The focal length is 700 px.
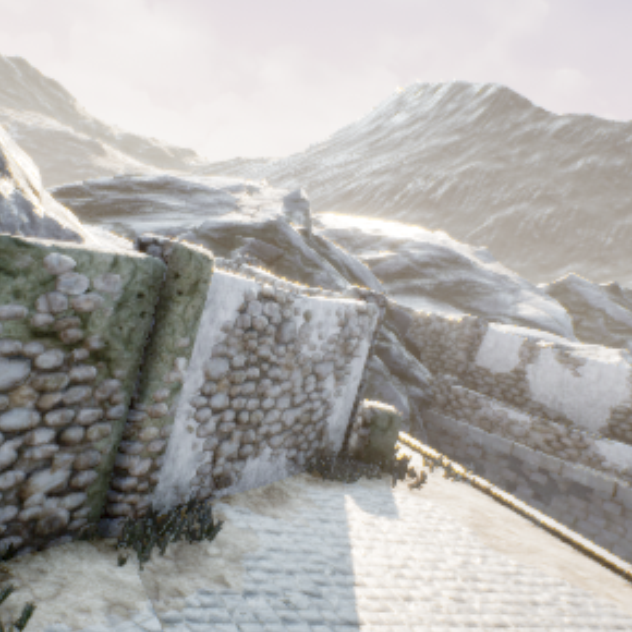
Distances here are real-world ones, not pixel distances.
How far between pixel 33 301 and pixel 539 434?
17.7m

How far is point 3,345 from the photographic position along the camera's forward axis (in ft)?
18.5

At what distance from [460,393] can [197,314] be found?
1589 centimetres

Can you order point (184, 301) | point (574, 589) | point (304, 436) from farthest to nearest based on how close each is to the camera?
point (304, 436) → point (574, 589) → point (184, 301)

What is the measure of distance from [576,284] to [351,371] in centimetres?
3365

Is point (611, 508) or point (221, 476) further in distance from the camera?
point (611, 508)

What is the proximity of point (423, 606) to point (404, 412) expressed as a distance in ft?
43.3

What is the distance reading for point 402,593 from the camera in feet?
26.8

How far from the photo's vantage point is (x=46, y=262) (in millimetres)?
5815

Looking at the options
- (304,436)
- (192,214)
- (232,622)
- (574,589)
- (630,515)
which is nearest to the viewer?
(232,622)

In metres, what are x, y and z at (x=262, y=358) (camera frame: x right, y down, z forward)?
(-0.75, 0.58, 9.53)

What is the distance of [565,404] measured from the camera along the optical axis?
21.3 metres

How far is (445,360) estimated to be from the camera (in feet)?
78.4

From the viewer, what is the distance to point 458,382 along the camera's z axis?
22.6 m

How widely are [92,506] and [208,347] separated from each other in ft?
7.24

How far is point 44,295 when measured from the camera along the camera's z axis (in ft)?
19.3

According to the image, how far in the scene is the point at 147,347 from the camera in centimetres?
726

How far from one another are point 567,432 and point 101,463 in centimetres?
1623

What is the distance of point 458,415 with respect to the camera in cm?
2220

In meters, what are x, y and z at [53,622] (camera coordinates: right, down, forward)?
(-2.16, 2.51, 5.64)

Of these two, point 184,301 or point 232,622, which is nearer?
point 232,622

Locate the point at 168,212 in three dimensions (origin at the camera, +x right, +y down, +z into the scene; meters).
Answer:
(-6.02, -4.19, 27.92)

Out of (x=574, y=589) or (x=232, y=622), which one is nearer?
(x=232, y=622)
